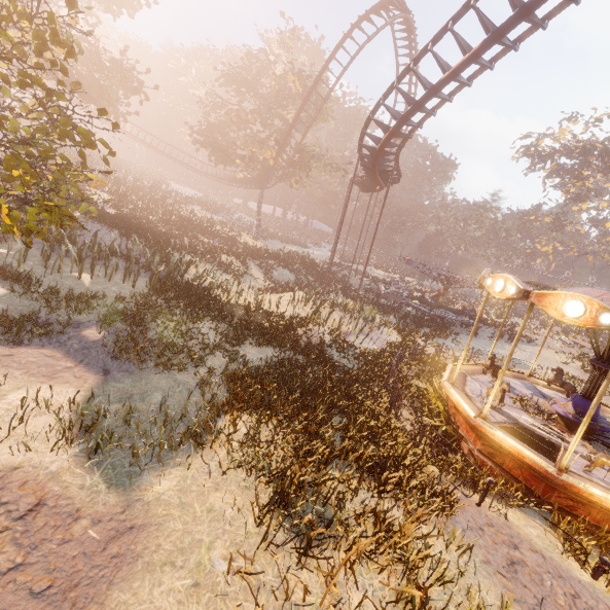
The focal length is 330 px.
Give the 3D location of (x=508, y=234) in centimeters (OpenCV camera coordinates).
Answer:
(4756, -1647, 7592)

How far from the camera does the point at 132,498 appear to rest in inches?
172

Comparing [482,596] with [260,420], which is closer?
[482,596]

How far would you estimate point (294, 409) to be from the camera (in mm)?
7496

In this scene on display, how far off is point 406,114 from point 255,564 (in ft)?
52.2

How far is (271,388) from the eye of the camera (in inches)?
334

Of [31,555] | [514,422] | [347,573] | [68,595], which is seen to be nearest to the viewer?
[68,595]

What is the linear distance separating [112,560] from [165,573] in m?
0.59

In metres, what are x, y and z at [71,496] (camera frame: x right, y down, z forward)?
(-2.96, 2.43, 4.21)

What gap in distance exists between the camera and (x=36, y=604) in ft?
10.2

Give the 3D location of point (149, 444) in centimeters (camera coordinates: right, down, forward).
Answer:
(-240, 217, 512)

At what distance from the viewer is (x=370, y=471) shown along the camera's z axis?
6.36 meters

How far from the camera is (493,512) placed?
6942mm

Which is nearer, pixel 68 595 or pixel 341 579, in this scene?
pixel 68 595

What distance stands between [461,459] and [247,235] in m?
36.2

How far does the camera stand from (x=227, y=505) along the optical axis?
15.0 ft

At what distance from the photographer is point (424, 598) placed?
13.1 ft

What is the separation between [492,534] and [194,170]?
55.0 metres

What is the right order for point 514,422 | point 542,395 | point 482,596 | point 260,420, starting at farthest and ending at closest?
point 542,395, point 514,422, point 260,420, point 482,596

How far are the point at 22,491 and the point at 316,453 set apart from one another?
426 centimetres

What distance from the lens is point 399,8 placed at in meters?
25.6

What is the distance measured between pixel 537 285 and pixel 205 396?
1264 centimetres

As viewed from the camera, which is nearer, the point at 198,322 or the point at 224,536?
the point at 224,536
